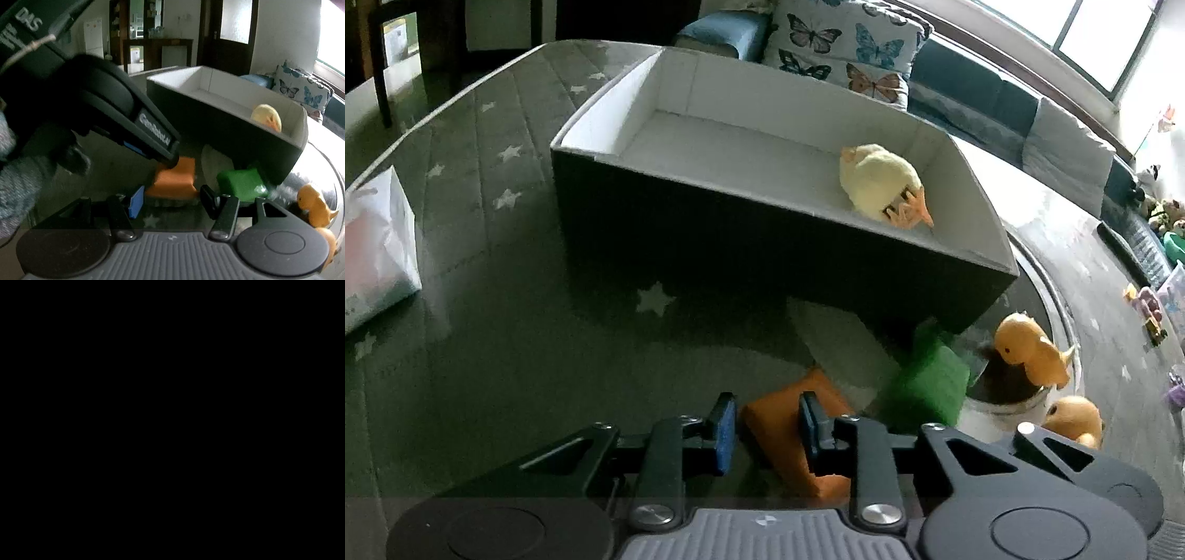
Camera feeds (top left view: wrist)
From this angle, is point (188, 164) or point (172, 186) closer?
point (172, 186)

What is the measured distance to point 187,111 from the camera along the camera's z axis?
0.779 feet

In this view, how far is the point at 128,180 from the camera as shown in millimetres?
188

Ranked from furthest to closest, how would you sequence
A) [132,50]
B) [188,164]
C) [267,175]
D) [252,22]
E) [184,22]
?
[132,50] > [184,22] > [252,22] > [267,175] > [188,164]

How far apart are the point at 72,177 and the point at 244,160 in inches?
9.38

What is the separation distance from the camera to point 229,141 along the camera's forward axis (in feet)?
0.69

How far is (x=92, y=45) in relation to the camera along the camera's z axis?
304.1cm

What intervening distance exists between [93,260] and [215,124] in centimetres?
20.8

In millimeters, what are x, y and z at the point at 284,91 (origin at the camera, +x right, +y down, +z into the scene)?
(1045, -527, 1154)

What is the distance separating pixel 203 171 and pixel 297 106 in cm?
25.5

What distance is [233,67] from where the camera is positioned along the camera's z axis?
6.450 feet

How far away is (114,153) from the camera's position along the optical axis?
222mm

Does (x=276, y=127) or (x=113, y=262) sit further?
(x=276, y=127)

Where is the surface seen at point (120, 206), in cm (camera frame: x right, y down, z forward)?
(-2.8, 3.1, 8.0)

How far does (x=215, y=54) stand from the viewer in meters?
2.09

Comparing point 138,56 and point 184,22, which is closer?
point 184,22

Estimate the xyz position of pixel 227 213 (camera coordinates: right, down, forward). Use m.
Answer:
(0.028, 0.033, 0.074)

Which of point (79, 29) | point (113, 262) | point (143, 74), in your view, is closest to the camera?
point (113, 262)

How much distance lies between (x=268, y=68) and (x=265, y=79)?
51.4 cm

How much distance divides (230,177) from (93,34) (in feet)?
14.57

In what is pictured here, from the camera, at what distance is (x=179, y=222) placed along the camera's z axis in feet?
0.49

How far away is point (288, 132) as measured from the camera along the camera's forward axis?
11.00 inches

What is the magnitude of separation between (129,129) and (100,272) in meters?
0.06
